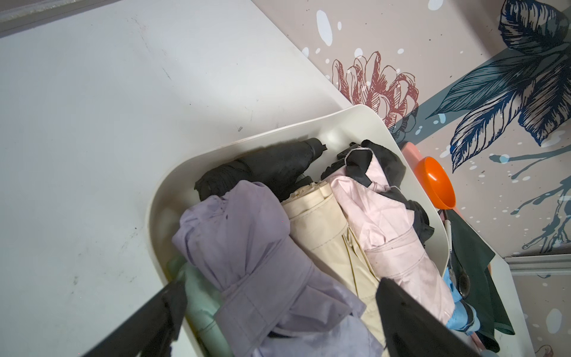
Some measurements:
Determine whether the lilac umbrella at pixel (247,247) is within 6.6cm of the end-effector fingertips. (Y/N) Y
